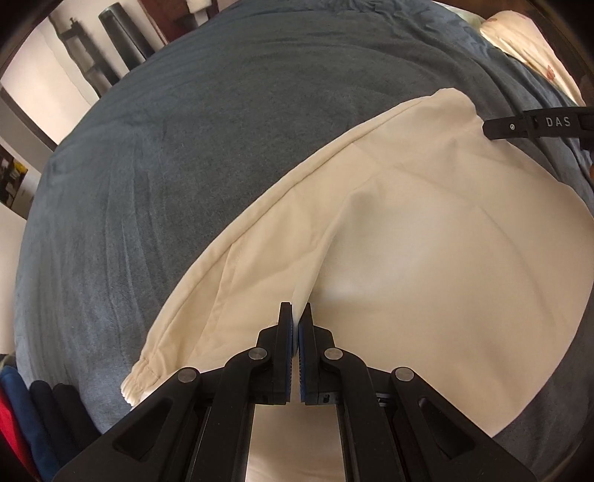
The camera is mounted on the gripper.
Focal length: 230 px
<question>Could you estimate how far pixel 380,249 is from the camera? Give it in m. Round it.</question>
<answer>0.13 m.</answer>
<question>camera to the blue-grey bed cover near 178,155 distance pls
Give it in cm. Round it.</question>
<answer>21 cm.</answer>
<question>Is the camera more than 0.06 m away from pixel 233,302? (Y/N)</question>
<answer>Y.</answer>
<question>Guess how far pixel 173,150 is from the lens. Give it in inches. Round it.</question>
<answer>8 in.</answer>
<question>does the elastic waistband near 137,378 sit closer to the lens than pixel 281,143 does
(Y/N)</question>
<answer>Y.</answer>
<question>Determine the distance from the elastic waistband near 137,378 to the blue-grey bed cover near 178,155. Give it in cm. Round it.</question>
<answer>21 cm.</answer>
